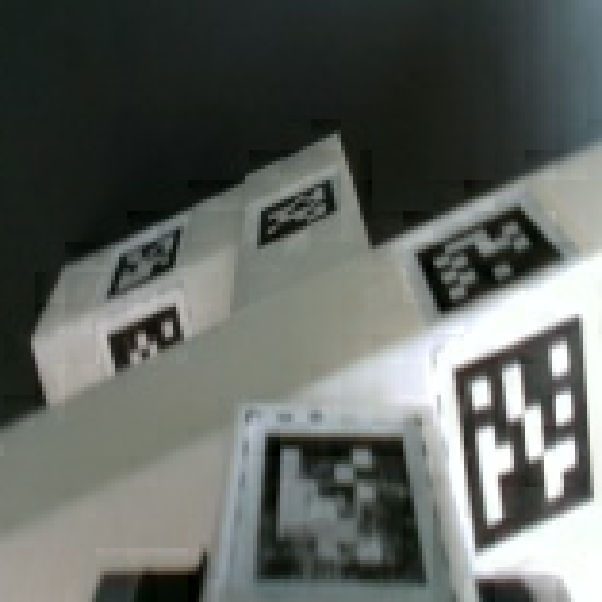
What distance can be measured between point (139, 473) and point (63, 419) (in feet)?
0.094

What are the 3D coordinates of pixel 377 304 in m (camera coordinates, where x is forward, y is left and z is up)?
(0.114, -0.014, 0.000)

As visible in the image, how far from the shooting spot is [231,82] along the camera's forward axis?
7.31 inches

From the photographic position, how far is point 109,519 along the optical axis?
104 millimetres

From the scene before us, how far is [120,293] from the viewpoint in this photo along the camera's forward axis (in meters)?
0.167

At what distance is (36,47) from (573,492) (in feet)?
0.526

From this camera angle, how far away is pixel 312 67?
18.5 cm

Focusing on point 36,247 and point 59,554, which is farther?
point 36,247

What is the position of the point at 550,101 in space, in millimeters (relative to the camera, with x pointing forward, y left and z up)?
(189, -77, 35)

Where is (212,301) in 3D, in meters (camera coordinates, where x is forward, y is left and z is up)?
(0.166, 0.024, 0.000)

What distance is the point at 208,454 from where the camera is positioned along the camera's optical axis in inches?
3.80

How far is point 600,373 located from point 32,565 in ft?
0.333

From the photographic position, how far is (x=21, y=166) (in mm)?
189

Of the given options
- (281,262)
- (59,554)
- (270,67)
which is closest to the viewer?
(59,554)

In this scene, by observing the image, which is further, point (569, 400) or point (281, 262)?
point (281, 262)

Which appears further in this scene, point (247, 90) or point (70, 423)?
point (247, 90)

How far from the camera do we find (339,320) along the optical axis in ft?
0.374

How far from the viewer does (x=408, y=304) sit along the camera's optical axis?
0.112 m

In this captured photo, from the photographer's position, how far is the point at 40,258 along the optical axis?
0.194 m

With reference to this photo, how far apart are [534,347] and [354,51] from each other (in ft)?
0.309

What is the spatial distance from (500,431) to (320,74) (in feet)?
0.318

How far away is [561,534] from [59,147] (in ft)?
0.502

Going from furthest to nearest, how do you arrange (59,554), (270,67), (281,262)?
(270,67) > (281,262) > (59,554)
